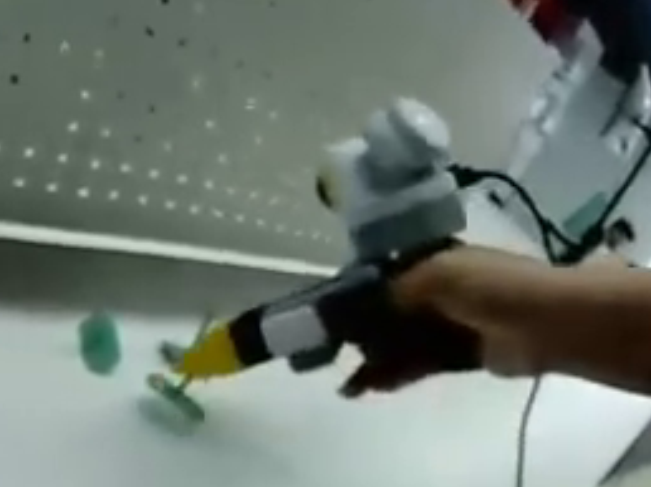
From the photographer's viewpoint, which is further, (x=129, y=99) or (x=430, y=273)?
(x=129, y=99)

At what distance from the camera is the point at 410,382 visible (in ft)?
1.01

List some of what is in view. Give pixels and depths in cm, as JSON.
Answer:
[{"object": "loose hooks", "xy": [102, 346], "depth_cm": 31.9}, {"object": "plate", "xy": [66, 6], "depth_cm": 28.2}]

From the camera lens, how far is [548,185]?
16.476 ft

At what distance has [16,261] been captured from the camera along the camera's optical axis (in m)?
0.34

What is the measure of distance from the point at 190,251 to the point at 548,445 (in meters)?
0.53

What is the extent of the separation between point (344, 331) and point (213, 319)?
187mm

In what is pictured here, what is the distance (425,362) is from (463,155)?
37.4 cm

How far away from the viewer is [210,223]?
0.47m

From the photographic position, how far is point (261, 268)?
541 mm

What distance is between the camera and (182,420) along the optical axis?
321 mm

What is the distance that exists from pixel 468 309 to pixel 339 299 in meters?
0.07

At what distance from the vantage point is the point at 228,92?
15.49 inches

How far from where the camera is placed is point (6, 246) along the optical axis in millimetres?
347

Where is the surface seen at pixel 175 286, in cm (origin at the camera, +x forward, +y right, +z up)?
(43.2, -12.4, -3.5)

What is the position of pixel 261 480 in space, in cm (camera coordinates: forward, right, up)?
(32.1, -3.6, -15.1)

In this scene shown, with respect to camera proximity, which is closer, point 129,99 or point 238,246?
point 129,99

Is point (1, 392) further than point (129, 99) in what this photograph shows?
No
